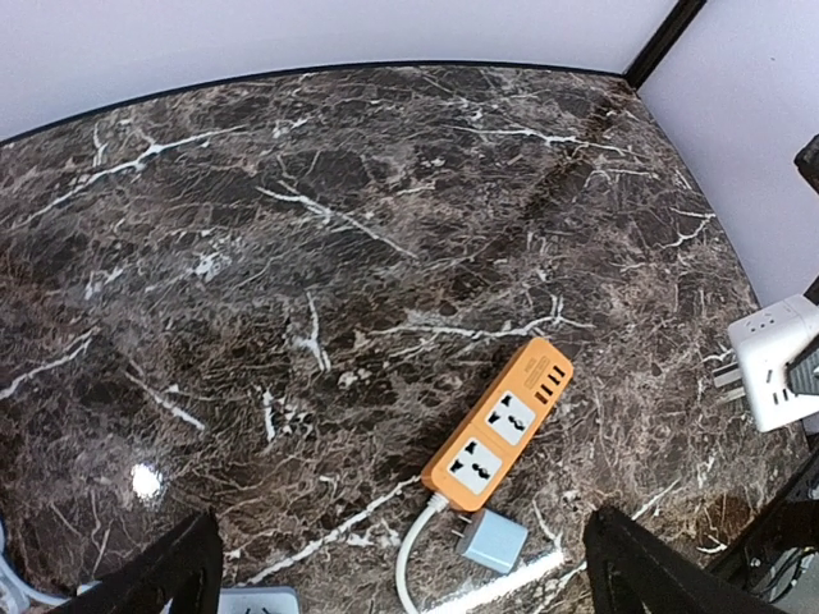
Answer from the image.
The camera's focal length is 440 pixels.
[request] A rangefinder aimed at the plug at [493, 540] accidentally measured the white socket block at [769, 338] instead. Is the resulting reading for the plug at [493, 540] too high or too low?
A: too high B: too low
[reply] B
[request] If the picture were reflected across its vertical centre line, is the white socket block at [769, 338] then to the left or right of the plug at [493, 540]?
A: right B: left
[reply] B
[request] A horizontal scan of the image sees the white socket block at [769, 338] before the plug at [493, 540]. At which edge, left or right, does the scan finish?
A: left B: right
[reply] A
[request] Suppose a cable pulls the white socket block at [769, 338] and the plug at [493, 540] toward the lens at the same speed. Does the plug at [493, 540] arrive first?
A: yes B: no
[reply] B
